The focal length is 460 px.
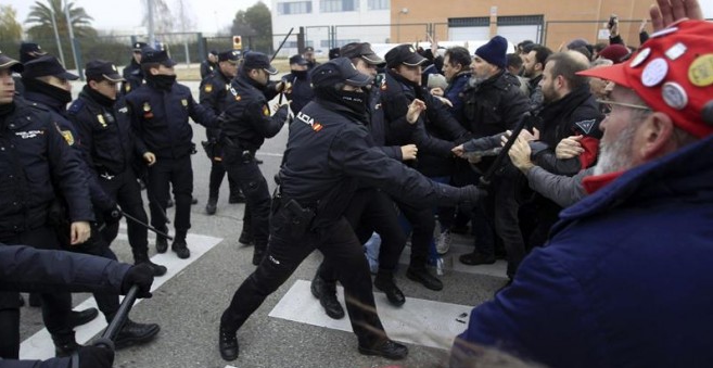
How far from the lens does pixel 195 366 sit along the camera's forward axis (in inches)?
124

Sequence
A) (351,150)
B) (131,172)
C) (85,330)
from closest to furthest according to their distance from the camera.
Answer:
(351,150)
(85,330)
(131,172)

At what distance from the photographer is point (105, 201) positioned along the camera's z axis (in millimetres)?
3496

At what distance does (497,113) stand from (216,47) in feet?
88.5

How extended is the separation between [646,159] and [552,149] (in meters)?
2.36

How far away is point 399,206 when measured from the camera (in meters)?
4.09

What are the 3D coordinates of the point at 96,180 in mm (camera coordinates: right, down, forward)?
(-2028, -25, 3601)

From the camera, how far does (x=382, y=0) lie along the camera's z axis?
55.8 metres

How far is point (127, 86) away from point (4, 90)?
6.21 m

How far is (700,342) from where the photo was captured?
2.54 feet

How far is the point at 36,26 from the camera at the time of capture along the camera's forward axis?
4105 centimetres

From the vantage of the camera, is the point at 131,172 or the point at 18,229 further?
the point at 131,172

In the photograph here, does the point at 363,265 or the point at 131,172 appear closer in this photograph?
the point at 363,265

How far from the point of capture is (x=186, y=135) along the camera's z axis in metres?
4.83

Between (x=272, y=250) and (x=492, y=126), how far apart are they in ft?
7.63

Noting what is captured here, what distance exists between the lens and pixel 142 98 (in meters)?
4.63

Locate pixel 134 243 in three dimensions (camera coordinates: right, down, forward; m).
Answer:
(-2.11, 0.57, 4.38)

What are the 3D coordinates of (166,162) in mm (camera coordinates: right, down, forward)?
(-1952, -223, 4756)

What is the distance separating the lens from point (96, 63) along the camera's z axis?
3.93m

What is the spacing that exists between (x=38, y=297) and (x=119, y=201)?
1015mm

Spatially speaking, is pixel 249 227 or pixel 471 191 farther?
pixel 249 227

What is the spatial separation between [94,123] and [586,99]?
3.86 meters

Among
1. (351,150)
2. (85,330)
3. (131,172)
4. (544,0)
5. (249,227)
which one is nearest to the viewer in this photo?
(351,150)
